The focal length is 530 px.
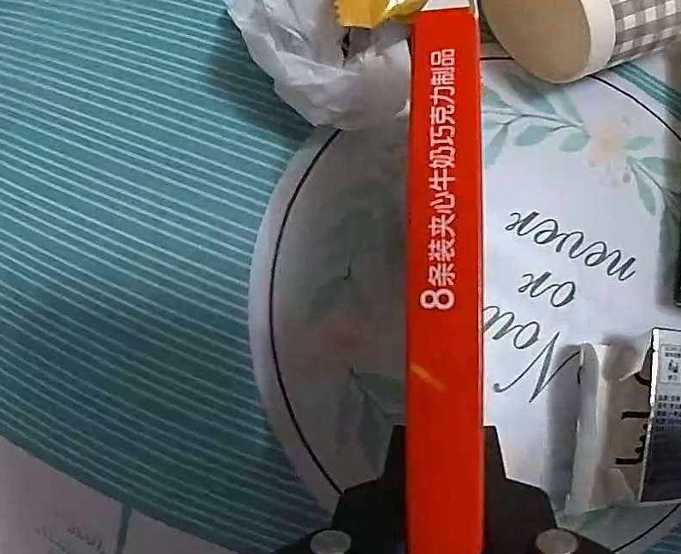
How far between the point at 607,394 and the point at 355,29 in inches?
5.34

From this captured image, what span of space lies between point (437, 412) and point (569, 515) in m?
0.107

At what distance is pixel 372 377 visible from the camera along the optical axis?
0.518 ft

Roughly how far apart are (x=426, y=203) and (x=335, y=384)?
0.082m

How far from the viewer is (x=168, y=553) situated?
0.148m

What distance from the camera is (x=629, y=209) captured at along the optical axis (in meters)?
0.170

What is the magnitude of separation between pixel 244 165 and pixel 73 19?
11.0 centimetres

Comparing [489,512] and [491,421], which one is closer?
[489,512]

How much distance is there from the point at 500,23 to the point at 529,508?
0.163m

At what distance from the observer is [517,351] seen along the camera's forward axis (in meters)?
0.160

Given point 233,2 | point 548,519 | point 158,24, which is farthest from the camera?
point 158,24

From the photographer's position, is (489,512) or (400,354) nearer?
(489,512)

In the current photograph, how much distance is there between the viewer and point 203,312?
16.1cm

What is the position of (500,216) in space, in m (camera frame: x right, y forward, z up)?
(0.053, 0.167, 0.021)

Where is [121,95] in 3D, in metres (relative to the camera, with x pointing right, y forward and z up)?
(-0.083, 0.173, 0.066)

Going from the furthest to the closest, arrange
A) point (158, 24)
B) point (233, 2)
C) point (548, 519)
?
point (158, 24) > point (233, 2) > point (548, 519)

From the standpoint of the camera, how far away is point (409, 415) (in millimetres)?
87

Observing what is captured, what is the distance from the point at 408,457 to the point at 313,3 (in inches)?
4.71

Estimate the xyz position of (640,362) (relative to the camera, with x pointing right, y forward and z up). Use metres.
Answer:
(0.096, 0.147, -0.028)

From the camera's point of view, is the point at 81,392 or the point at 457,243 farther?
the point at 81,392

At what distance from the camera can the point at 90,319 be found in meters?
0.160

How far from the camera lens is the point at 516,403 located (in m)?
0.157

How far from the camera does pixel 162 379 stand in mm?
157
